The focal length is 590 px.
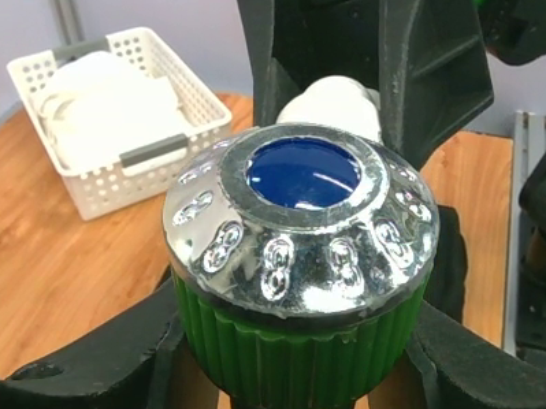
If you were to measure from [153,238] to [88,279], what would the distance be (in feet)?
0.278

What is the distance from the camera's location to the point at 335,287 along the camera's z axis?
0.221ft

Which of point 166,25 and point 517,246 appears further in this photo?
point 166,25

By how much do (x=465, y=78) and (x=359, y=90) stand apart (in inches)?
2.05

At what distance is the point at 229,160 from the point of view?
0.262 feet

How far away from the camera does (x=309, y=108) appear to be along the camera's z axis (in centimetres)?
16.6

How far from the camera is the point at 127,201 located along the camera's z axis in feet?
2.341

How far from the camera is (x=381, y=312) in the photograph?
0.070m

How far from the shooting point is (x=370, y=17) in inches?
8.85

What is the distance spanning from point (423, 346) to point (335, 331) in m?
0.024

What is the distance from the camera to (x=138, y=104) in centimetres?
78.5

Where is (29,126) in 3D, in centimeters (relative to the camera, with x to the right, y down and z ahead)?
(-34.6, -11.2, 85.2)

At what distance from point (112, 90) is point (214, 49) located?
21.7cm

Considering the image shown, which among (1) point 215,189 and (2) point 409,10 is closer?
(1) point 215,189

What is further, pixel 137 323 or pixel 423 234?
pixel 137 323

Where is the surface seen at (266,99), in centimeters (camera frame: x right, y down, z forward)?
(-0.2, -3.4, 19.1)

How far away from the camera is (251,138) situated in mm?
83

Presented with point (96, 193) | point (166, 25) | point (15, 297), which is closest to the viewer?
point (15, 297)

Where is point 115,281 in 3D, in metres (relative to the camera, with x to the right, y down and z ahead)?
(-0.166, 0.081, 0.635)

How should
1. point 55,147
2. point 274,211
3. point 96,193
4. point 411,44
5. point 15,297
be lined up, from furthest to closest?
point 55,147 → point 96,193 → point 15,297 → point 411,44 → point 274,211

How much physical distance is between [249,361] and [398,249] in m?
0.023

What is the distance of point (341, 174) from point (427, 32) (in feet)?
0.426

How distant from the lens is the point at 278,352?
0.233 feet
